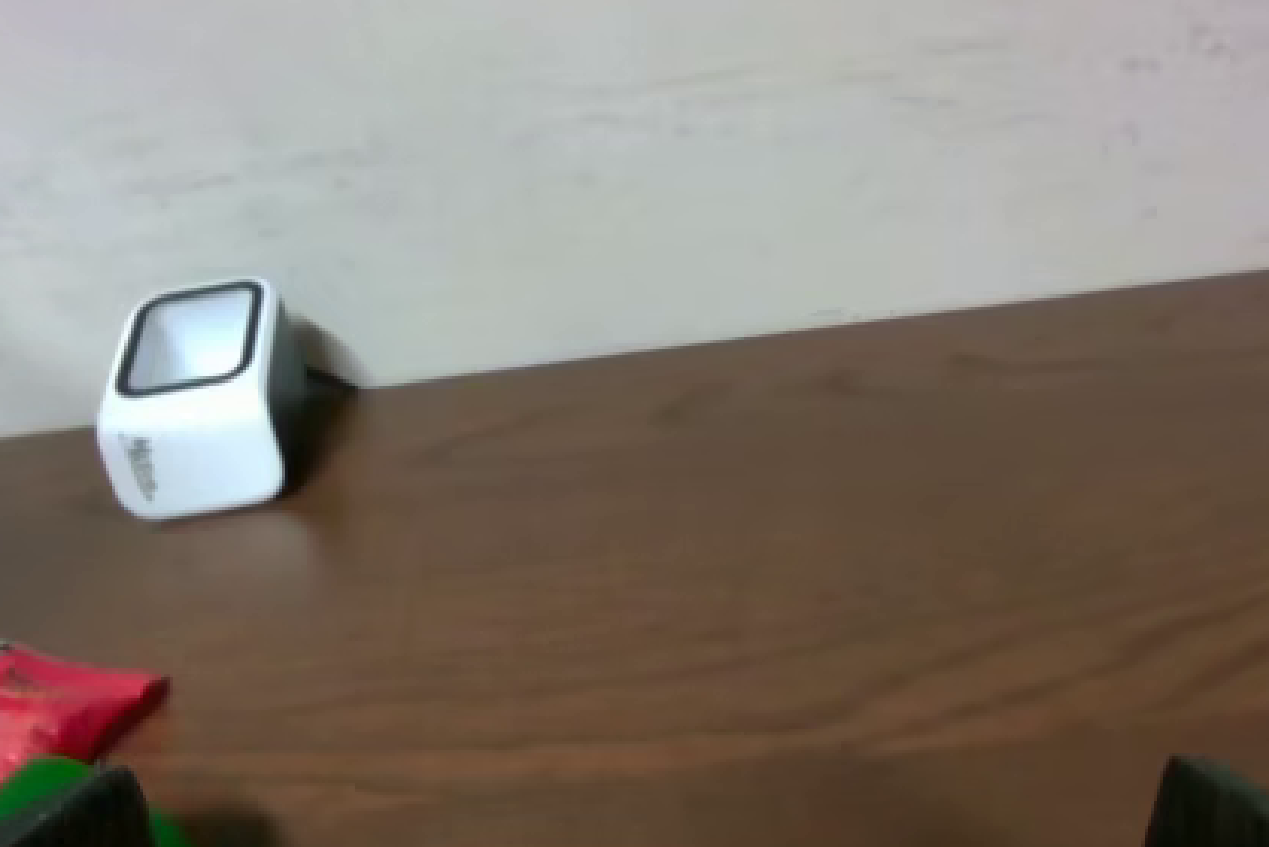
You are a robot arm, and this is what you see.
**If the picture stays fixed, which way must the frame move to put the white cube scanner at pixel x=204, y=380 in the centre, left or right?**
Left

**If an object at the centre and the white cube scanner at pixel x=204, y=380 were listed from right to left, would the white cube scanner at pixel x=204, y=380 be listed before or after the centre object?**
After

